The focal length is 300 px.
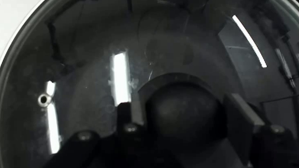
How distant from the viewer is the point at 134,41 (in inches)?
8.51

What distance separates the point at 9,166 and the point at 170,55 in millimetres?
133

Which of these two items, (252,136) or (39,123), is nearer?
(252,136)

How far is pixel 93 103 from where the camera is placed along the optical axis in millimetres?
206

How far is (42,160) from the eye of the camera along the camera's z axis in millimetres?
202

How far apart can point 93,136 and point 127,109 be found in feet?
0.121

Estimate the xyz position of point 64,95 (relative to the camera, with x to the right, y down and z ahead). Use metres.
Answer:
(-0.061, 0.008, 0.209)

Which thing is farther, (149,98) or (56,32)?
(56,32)

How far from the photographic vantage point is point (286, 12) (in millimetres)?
211

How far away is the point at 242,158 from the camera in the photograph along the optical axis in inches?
5.82

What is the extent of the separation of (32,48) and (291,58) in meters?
0.181

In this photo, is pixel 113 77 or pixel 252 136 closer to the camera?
pixel 252 136

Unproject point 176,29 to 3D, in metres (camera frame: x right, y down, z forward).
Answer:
(0.020, -0.040, 0.221)

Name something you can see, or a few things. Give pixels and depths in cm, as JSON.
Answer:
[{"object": "lid", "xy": [95, 41], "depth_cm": 21.6}]

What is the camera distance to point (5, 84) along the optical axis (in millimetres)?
197

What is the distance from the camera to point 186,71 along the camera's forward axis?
8.34 inches

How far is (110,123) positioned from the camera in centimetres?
20.2

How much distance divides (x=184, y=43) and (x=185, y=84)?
0.200ft
